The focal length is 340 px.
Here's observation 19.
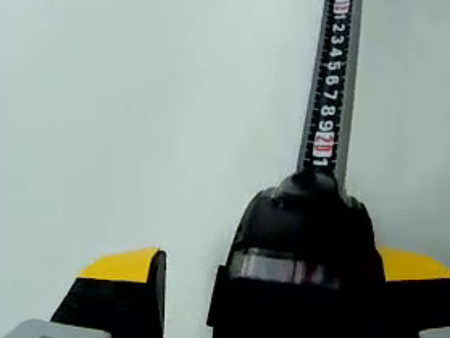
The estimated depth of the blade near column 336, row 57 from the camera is 7.6 inches.
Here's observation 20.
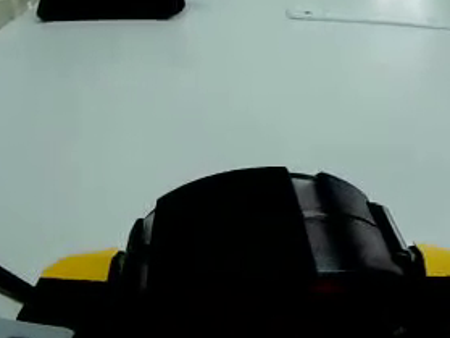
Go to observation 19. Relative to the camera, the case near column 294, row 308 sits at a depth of 2.9 inches.
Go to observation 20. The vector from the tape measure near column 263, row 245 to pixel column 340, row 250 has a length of 0.6 inches.
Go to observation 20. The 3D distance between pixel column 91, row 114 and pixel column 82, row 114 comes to 0.3 inches.
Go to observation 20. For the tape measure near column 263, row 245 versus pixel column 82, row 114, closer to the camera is the tape measure near column 263, row 245.
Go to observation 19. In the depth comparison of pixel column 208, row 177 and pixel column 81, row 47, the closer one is pixel column 208, row 177.
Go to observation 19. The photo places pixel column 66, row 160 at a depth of 8.3 inches.
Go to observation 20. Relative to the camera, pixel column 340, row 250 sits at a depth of 2.6 inches.
